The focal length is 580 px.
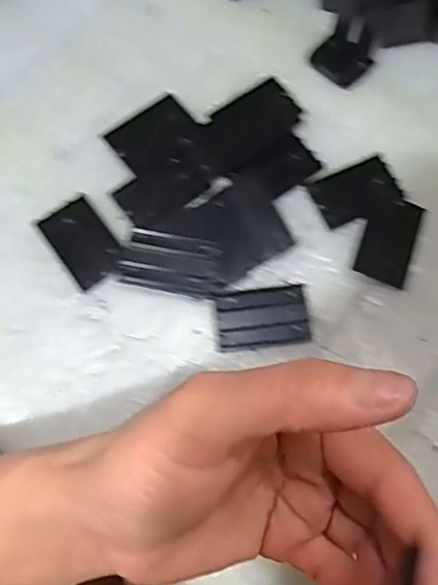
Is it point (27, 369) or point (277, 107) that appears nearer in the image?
point (27, 369)

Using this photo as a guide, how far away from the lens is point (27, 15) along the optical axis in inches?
15.71

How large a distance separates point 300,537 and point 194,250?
0.618ft

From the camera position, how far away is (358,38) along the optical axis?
1.250 feet

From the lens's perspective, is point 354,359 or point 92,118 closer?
point 354,359

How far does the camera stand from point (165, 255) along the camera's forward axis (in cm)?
34.4

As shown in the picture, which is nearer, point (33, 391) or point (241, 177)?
point (33, 391)

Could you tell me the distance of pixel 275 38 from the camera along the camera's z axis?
0.396m

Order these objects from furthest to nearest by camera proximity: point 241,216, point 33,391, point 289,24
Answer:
point 289,24, point 241,216, point 33,391

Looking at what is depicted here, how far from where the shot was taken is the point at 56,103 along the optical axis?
37.3cm

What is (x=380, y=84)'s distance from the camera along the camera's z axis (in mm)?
389

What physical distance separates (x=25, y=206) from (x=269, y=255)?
15.0 centimetres

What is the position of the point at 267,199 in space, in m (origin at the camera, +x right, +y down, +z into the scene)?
(0.030, -0.057, 0.360)

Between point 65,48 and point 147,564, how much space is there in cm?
33.1

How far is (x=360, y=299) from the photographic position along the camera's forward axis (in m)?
0.344

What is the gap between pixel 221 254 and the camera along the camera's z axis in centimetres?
34.4

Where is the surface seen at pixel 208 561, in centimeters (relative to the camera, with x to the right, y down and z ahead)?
(-0.4, 9.3, 19.7)

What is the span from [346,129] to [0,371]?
0.258 metres

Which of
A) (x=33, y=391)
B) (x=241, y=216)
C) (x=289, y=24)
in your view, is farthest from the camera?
(x=289, y=24)

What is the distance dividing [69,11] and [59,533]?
346mm

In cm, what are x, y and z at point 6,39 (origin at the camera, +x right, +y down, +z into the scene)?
(-14.1, -16.9, 39.4)

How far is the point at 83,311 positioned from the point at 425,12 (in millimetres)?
290

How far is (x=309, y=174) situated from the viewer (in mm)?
368
